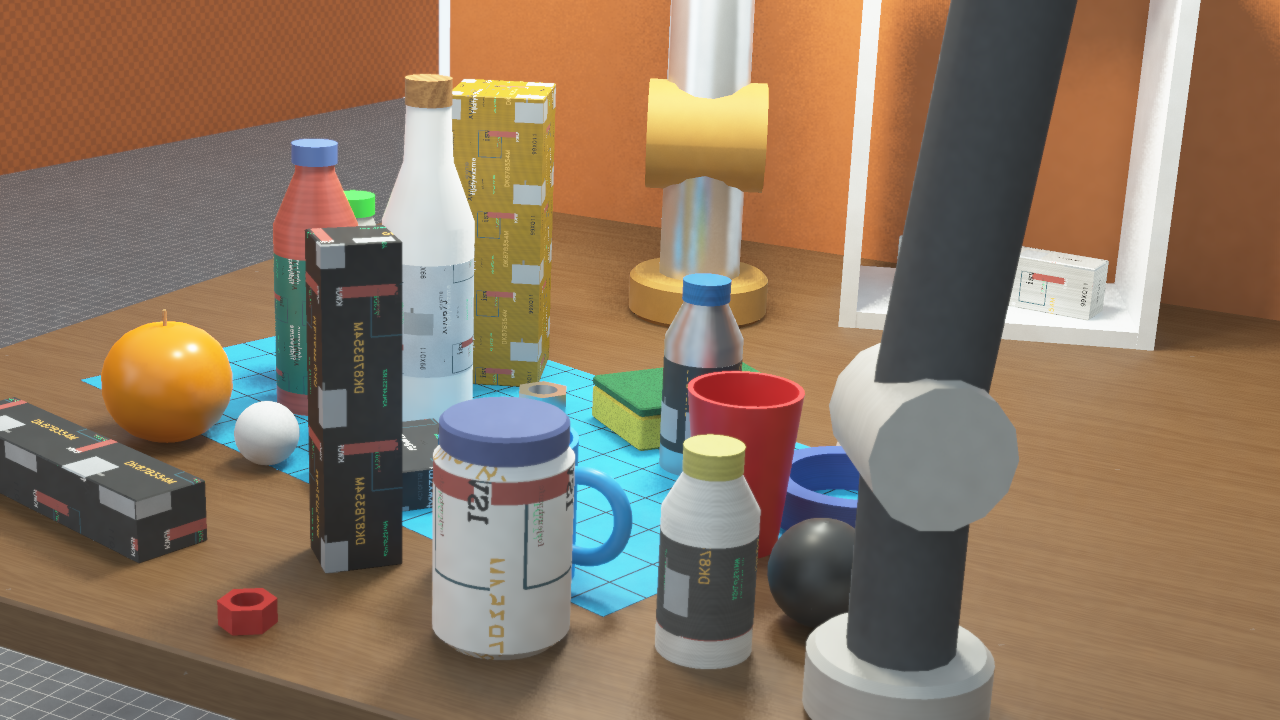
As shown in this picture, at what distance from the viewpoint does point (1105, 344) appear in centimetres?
142.0

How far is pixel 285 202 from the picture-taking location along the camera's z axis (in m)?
1.159

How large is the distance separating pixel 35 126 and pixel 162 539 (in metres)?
4.303

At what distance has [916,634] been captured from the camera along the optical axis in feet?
2.583

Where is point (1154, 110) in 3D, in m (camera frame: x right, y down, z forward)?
(0.415, -0.201, 1.420)

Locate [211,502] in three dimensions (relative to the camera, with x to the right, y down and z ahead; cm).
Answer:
(-25.3, 8.4, 103.7)

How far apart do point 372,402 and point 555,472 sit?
0.139 m

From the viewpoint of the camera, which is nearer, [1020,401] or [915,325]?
[915,325]

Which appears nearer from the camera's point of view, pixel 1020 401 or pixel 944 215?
pixel 944 215

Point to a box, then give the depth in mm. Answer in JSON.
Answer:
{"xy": [508, 221], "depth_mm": 1226}

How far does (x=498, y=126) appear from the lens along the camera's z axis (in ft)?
3.958

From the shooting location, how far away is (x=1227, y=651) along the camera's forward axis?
2.963 ft

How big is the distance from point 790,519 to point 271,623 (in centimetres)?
31.0

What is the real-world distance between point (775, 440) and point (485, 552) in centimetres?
19.9

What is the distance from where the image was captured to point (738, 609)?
0.858 m

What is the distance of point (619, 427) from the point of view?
1167 mm

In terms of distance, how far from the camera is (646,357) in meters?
1.344

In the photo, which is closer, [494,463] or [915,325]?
[915,325]
